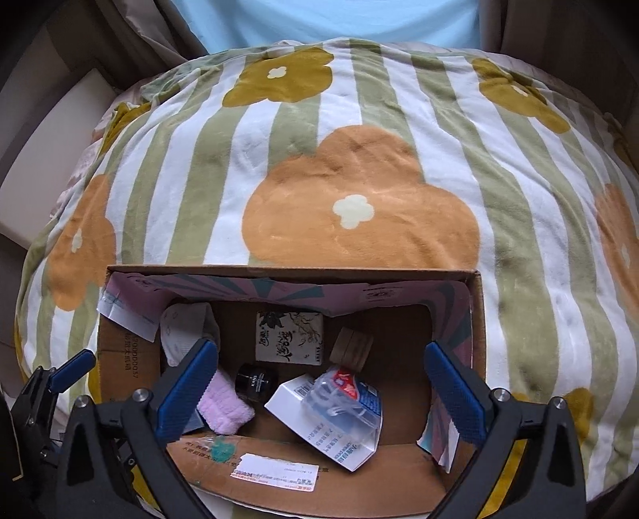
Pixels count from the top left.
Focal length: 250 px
Quick one: depth of the point at column 240, row 362?
Answer:
22 cm.
Where in the image do you see a white carton, and how far from the camera (in cm)?
Answer:
column 330, row 433, 15 cm
How far is the point at column 262, row 145 from where the picture was taken?
Answer:
31 cm.
Find a black-and-white patterned box. Give the pixel, then the depth in cm.
Answer:
column 290, row 338, 20 cm
